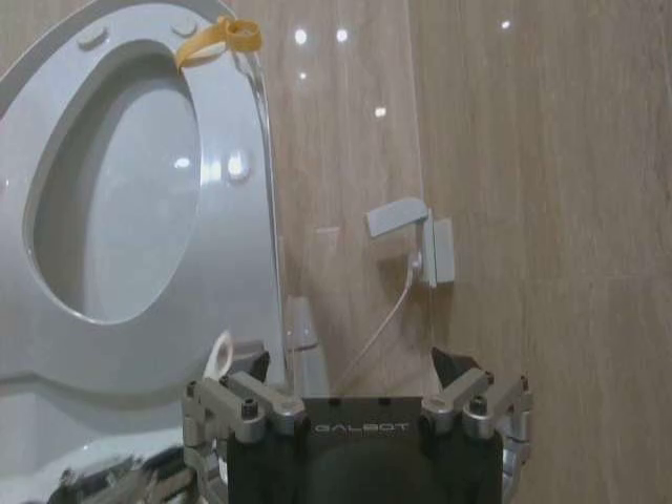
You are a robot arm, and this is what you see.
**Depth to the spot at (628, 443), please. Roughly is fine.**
28 centimetres

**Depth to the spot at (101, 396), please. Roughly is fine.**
40 centimetres

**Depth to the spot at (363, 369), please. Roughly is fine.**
74 centimetres

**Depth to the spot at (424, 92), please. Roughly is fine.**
64 centimetres

